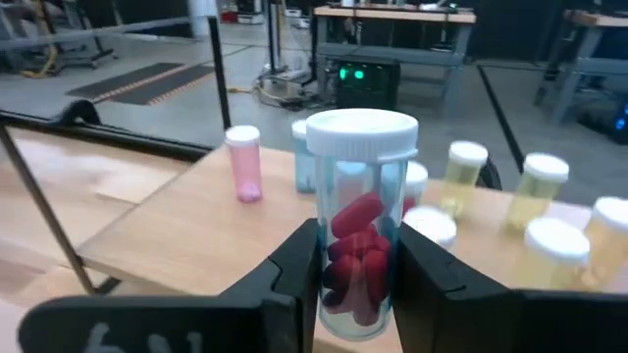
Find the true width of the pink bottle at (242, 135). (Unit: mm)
22
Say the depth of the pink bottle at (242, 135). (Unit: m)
0.251
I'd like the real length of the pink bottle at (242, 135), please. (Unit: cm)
6.6
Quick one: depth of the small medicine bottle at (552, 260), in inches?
6.1
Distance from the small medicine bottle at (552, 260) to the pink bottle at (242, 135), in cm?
21.2
